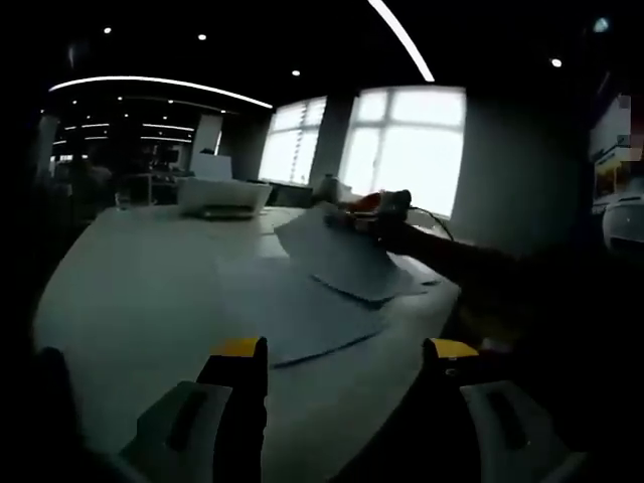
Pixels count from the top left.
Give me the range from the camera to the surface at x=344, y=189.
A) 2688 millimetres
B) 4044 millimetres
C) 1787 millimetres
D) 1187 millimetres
A) 2688 millimetres
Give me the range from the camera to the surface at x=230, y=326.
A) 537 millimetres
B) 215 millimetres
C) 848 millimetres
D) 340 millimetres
B) 215 millimetres
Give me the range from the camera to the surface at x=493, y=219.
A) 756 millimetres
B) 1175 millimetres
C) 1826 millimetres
C) 1826 millimetres
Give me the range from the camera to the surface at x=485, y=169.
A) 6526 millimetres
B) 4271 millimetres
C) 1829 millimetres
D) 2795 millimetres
C) 1829 millimetres
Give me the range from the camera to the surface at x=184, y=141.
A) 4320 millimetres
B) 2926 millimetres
A) 4320 millimetres
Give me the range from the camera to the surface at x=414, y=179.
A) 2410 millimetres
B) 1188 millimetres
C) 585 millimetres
A) 2410 millimetres
